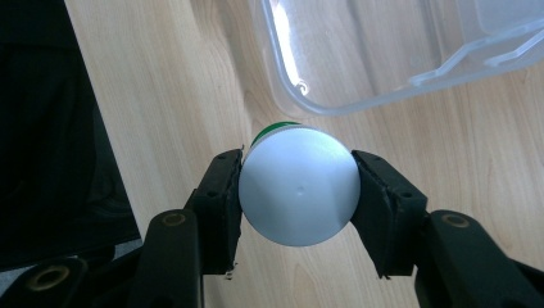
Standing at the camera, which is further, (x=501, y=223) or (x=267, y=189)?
(x=501, y=223)

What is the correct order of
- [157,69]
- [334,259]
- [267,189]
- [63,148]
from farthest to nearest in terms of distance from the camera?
[63,148]
[334,259]
[157,69]
[267,189]

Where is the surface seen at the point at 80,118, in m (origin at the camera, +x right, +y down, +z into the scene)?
(-0.217, -0.040, 0.314)

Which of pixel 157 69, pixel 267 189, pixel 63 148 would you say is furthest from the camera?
pixel 63 148

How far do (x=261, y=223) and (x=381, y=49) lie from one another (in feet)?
0.809

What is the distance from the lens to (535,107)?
0.943 feet

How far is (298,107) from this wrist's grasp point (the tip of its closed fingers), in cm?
16.3

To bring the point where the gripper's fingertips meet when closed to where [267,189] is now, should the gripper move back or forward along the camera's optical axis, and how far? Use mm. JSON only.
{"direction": "back", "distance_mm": 25}

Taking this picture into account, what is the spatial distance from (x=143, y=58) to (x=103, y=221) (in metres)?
0.248

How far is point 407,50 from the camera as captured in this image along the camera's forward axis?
10.77 inches

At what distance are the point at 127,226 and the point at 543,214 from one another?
501mm

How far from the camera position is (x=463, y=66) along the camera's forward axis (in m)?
0.279

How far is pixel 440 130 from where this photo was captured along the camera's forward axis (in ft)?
0.917

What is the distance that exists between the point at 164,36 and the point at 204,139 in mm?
100

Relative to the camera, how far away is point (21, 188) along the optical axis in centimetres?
31.1

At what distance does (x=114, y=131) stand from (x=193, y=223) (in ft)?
0.747

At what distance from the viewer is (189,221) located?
0.221ft

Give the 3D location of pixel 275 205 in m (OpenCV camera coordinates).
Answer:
(0.001, 0.016, 0.088)

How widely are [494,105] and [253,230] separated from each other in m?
0.275

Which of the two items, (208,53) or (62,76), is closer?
(208,53)

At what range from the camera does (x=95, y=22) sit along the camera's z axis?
24.8cm

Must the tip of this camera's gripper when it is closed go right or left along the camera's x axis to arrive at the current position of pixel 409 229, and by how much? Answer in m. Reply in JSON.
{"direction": "right", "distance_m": 0.026}

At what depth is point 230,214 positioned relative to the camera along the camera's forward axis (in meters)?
0.076

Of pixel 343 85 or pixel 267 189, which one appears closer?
pixel 267 189

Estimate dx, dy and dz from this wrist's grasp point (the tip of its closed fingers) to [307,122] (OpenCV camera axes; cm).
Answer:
(2.5, -3.6, 15.5)

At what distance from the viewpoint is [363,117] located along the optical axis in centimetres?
27.2

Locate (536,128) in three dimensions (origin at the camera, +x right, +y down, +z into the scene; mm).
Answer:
(276, -26, 288)
